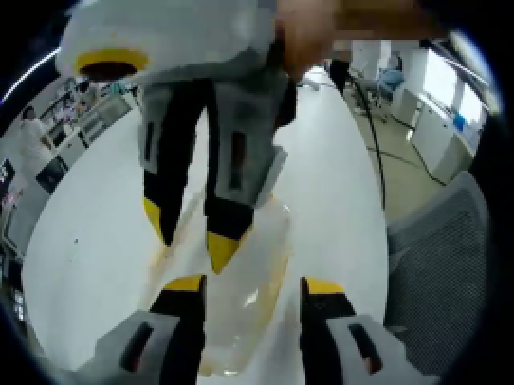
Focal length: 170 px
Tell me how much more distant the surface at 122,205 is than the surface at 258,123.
About 20.7 cm further away.
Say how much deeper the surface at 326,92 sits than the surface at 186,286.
That's about 51.7 cm.
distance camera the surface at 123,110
147.5 cm from the camera.
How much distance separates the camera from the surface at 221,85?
Around 6.3 cm.
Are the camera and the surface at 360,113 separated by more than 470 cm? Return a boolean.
False
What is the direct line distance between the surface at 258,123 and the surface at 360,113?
332.8 cm
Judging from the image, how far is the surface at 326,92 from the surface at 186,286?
Estimated: 82.3 cm.
